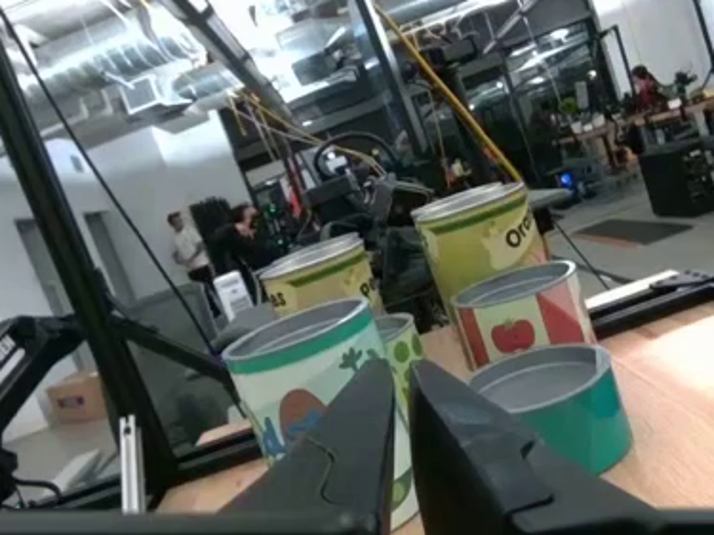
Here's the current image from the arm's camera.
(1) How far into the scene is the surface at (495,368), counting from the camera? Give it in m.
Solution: The surface at (495,368) sits about 0.28 m away.
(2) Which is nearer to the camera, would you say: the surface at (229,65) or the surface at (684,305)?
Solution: It looks like the surface at (684,305) is nearer.
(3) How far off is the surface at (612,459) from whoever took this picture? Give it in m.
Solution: Somewhere near 0.23 m.
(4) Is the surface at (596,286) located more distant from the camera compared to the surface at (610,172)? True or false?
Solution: False.
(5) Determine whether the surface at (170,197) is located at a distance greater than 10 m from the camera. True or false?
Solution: False.
